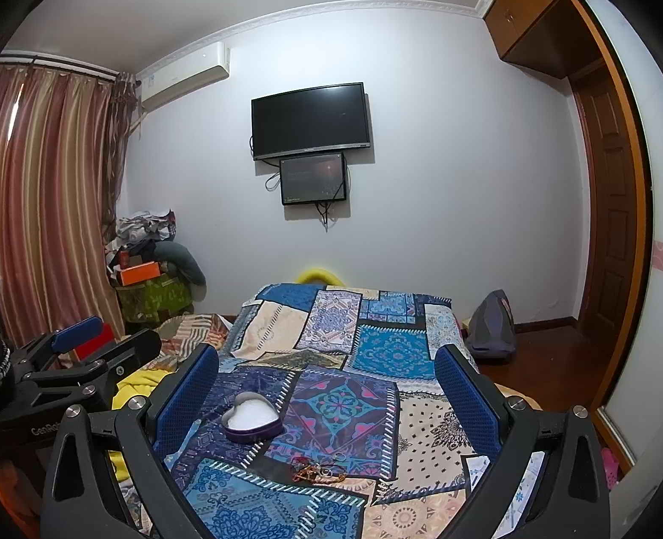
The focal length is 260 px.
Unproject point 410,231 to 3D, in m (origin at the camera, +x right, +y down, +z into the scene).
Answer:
(0.473, -0.229, 1.520)

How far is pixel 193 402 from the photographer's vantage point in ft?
0.27

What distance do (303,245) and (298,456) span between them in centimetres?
138.6

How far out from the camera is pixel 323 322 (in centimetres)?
84.5

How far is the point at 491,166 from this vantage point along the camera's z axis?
1341mm

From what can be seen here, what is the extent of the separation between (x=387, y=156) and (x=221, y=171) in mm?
1084

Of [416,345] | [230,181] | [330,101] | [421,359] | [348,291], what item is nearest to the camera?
[421,359]

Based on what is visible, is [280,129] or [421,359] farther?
[280,129]

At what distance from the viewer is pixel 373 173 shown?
57.93 inches

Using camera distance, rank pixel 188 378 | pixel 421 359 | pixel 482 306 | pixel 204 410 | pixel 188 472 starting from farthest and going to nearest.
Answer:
pixel 482 306, pixel 421 359, pixel 204 410, pixel 188 472, pixel 188 378

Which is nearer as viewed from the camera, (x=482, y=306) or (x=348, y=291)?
(x=348, y=291)

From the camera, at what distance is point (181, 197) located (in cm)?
166.5

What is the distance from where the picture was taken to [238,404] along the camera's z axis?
15.72 inches

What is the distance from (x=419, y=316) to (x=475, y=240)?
0.94 m

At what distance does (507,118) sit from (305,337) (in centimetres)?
179.8

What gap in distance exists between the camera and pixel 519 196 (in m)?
1.35

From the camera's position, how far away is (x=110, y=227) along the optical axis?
5.146 feet

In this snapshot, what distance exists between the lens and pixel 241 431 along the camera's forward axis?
328mm

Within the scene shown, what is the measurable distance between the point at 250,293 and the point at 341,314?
107.3cm

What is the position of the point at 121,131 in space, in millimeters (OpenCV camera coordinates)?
(-1768, -1192, 1460)

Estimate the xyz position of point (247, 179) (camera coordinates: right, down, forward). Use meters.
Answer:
(-0.539, -0.584, 1.581)

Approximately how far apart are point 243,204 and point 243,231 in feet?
0.60
